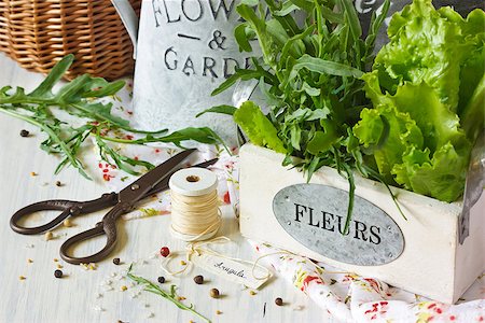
Along its longest axis, how long is the paper tag near x=232, y=270 in centimetres? -> Roughly 5.1cm at its longest.
how long is the white thread spool near x=194, y=205 actually, not in the image
Measure in centimetres. -> Best guess, 4.8cm.
how long is the oval metal label near x=329, y=225
Measure in centimetres. -> Looks like 8.7cm.
For this image, determine the depth of the white thread spool near x=194, y=205. Measure in centimetres. -> The depth is 107.2cm.
width of the white thread spool near x=194, y=205 in centimetres? -> It measures about 3.0cm.
